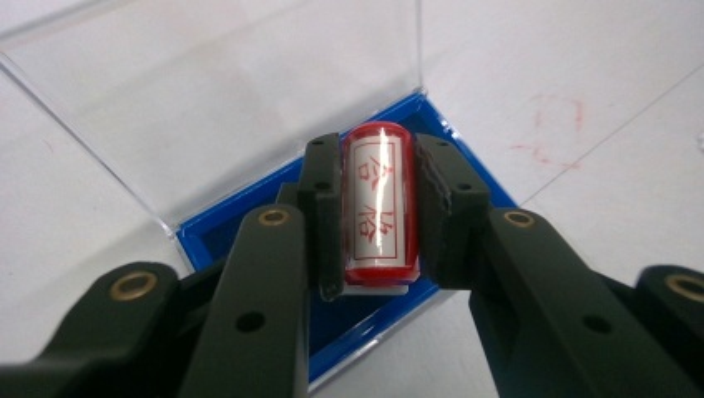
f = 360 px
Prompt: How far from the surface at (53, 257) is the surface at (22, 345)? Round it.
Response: Around 4 centimeters.

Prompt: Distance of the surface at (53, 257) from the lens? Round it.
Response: Around 16 centimeters.

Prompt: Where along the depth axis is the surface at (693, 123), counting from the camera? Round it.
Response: Around 20 centimeters.

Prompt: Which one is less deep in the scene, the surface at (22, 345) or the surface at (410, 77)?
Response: The surface at (22, 345).

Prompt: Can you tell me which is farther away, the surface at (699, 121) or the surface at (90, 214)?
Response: The surface at (699, 121).

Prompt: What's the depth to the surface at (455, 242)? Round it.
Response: Around 9 centimeters.

